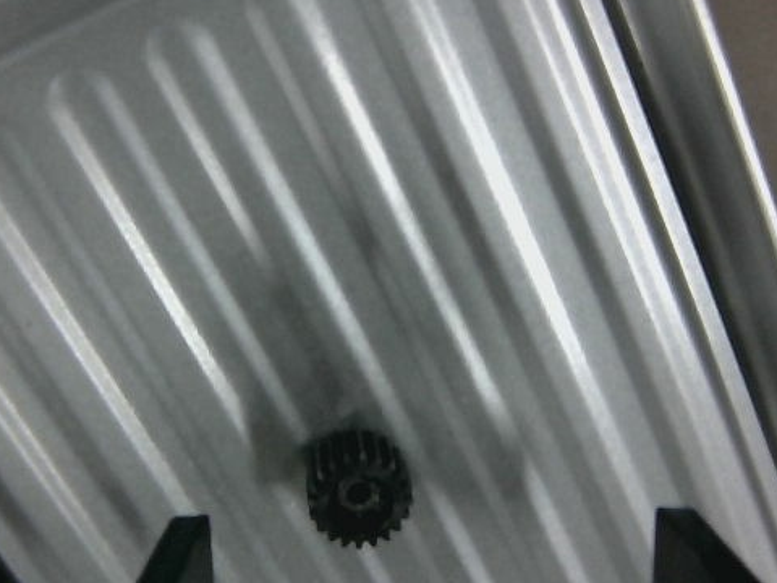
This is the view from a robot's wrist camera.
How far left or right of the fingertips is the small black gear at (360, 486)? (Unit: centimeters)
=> Left 1.4 cm
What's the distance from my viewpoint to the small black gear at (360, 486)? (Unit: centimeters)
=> 15.5 cm
